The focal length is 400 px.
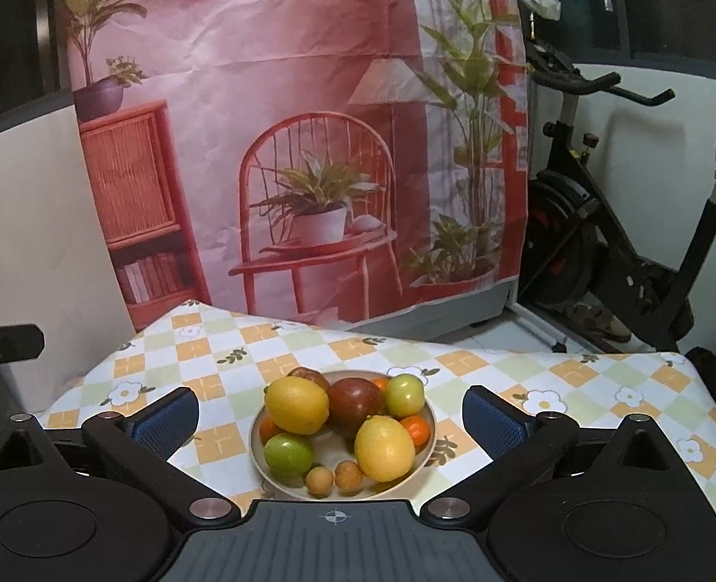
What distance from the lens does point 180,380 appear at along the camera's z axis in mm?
528

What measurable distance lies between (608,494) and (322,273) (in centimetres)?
103.2

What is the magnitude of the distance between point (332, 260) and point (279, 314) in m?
0.203

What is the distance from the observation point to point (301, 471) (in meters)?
0.360

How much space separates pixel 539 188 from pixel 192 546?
1.445 meters

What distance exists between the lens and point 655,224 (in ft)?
3.673

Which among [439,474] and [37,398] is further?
[37,398]

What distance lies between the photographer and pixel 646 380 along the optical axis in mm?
442

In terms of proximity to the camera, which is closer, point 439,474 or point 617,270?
point 439,474

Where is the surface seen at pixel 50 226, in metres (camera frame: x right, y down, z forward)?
(-0.932, -0.202, 0.966)

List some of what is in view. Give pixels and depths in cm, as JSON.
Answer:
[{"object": "pale green apple", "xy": [404, 393], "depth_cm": 40.9}, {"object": "orange-and-green checked tablecloth", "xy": [566, 381], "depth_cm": 47.0}, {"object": "dark red round fruit", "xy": [355, 401], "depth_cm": 38.8}, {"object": "shallow cream-coloured bowl", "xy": [425, 449], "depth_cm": 38.4}, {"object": "green lime", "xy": [289, 454], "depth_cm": 35.6}]

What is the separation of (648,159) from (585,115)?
32.0 cm

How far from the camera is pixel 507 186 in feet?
3.964

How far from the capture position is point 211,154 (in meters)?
0.833

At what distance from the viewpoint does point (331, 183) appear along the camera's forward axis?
0.985 meters

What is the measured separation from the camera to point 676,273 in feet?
2.834

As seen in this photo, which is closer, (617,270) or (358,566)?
(358,566)

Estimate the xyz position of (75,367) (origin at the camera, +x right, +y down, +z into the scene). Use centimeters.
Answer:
(-97.8, 26.8, 114.7)
